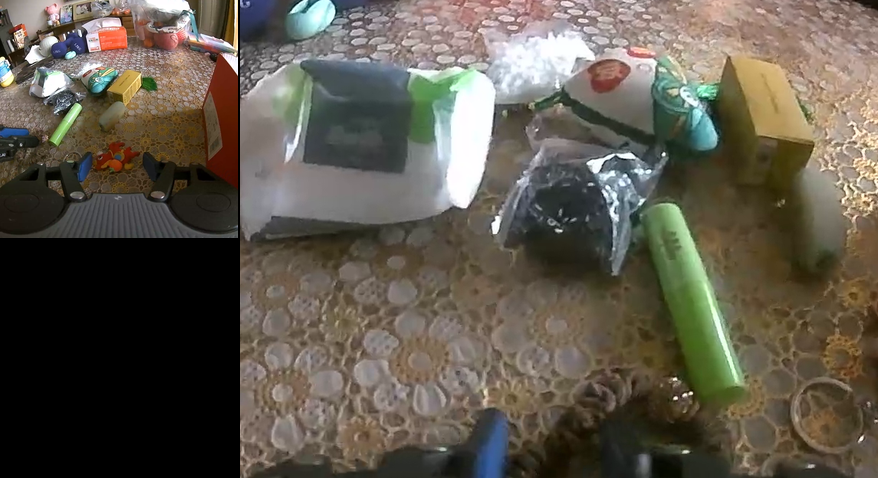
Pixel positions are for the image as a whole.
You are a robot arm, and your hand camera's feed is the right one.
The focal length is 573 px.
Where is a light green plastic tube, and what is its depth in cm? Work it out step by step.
Location: (692, 301)
Edges: (668, 313), (715, 297)
Size in the image = sqrt((715 - 668)**2 + (313 - 297)**2) = 50 px
Physical size ~ 1.7 cm
Depth = focal length * physical size / size in the image = 573 * 1.7 / 50 = 19.5 cm
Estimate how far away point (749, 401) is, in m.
0.18
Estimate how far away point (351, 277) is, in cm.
20.8
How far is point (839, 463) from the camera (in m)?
0.17
